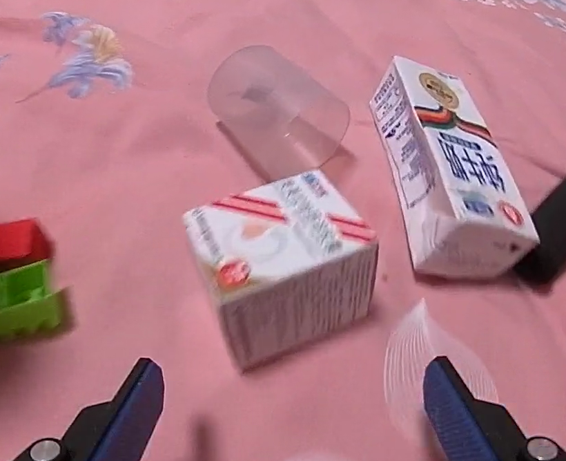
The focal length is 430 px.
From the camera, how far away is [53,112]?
225 millimetres

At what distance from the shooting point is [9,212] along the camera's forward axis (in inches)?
7.28

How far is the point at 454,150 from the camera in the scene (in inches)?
7.03

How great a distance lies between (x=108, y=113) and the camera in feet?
0.741

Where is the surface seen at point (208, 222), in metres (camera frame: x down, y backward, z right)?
(-0.003, -0.142, -0.025)

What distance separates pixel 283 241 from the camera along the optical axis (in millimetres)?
134

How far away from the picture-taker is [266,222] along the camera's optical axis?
0.460ft

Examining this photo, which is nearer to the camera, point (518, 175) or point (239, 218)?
point (239, 218)

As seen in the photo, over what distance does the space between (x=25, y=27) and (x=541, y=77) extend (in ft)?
1.448

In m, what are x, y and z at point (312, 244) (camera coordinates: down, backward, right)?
(0.004, -0.133, 0.009)

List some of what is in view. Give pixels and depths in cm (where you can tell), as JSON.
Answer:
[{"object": "small white carton", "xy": [285, 262], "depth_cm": 12.8}, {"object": "tall milk carton", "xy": [448, 169], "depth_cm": 16.7}, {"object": "clear plastic cup", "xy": [279, 116]}, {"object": "red block", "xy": [6, 241], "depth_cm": 15.8}]

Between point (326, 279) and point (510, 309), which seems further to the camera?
point (510, 309)

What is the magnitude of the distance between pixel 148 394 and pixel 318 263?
0.063 meters

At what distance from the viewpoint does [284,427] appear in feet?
0.449

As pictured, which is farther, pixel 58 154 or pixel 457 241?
pixel 58 154

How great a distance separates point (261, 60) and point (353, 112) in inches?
2.82

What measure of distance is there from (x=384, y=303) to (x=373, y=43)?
214 millimetres

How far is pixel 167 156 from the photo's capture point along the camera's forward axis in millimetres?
210
